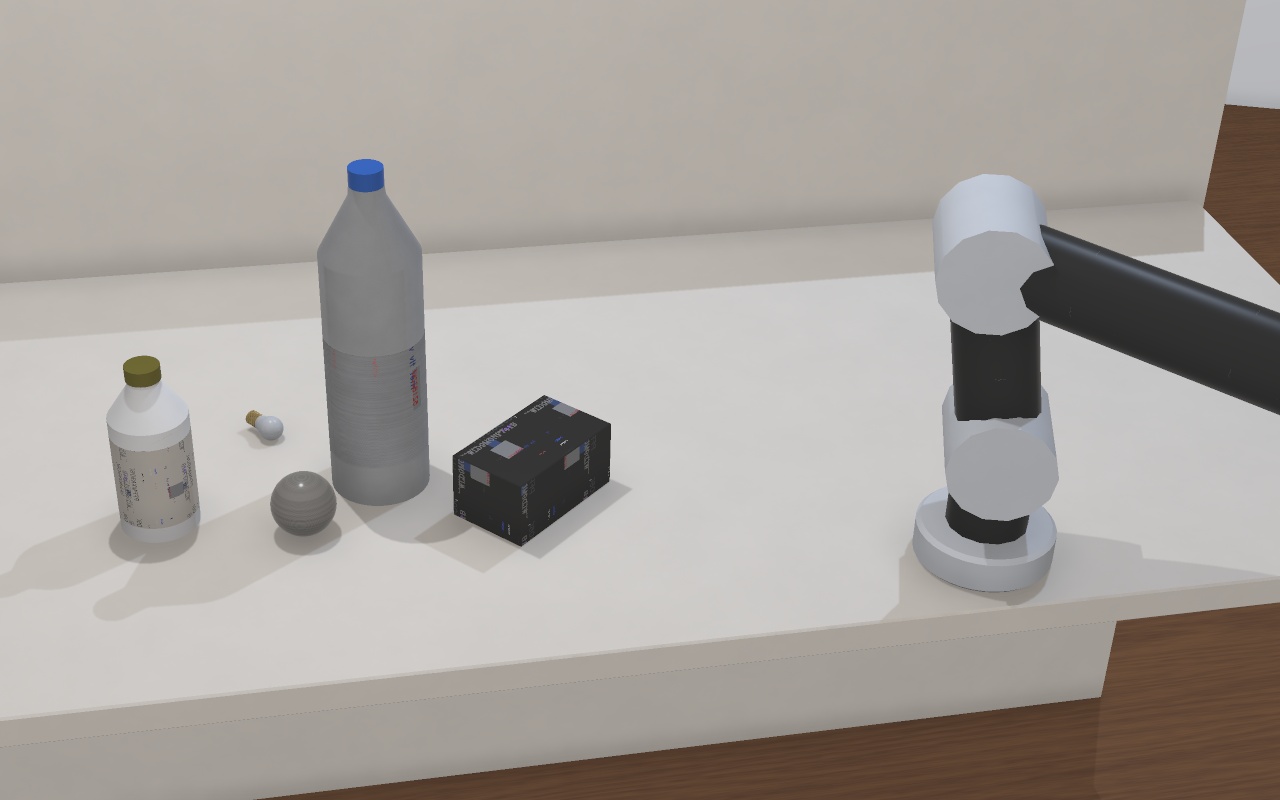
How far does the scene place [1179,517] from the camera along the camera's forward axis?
68.17 inches

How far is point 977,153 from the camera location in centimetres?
218.6

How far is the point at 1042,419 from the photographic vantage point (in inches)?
62.38

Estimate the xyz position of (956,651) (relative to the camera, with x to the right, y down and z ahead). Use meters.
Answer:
(0.428, 0.340, 2.596)

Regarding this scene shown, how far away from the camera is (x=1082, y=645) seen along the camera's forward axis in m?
2.639

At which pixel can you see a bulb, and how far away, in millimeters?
[265,425], 1778 millimeters

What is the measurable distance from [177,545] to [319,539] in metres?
0.121

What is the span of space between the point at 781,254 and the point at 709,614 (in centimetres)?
64.6

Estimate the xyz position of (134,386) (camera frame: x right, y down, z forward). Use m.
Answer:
(-0.419, -0.011, 1.591)

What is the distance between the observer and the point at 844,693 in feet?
8.514

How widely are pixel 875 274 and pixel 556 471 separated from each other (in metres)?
0.580

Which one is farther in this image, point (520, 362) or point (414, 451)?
point (520, 362)

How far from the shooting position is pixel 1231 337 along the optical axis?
1.409 meters

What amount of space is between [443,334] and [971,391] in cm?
62.3

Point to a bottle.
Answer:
(374, 345)

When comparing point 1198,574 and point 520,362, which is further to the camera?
point 520,362

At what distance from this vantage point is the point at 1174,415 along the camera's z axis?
187.6cm

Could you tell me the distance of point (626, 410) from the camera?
185.4 cm

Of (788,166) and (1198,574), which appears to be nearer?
(1198,574)
